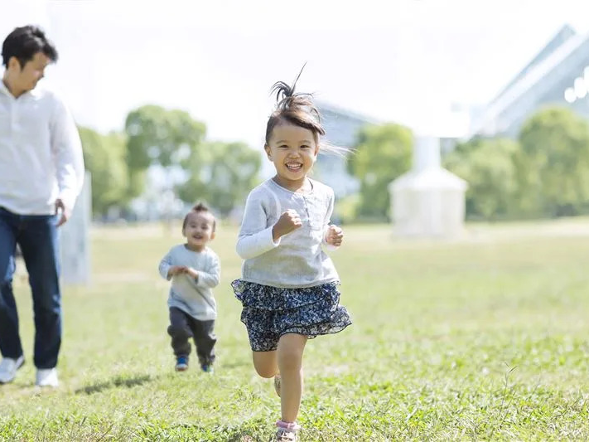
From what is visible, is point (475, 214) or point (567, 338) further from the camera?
point (475, 214)

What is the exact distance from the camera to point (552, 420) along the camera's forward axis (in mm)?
3581

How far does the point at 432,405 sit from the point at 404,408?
180 millimetres

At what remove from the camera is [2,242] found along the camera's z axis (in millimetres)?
4663

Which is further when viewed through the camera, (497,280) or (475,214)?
(475,214)

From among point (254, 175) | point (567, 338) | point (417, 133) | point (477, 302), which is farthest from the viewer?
point (254, 175)

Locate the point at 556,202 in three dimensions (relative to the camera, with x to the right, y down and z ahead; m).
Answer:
(12.65, -0.88, 44.04)

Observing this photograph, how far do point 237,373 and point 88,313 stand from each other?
615cm

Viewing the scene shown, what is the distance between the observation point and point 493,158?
150 feet

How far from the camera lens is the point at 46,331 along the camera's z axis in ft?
16.3

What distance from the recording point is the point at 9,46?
4730mm

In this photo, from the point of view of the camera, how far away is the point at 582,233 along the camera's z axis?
33.2 metres

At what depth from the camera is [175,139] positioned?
35717 mm

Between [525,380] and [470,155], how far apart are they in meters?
44.9

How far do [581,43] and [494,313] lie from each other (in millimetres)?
27306

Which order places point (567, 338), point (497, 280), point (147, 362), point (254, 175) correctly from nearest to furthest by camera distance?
point (147, 362)
point (567, 338)
point (497, 280)
point (254, 175)

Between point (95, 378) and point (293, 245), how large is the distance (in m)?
2.05

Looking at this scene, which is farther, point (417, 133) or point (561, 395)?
point (417, 133)

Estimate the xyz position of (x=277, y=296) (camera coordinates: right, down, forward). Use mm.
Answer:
(-66, 287, 3465)

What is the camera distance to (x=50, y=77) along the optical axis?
532cm

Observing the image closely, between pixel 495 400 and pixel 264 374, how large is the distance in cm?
108

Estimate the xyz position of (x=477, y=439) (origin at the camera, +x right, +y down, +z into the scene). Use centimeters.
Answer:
(66, 79, 330)

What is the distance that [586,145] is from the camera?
1686 inches
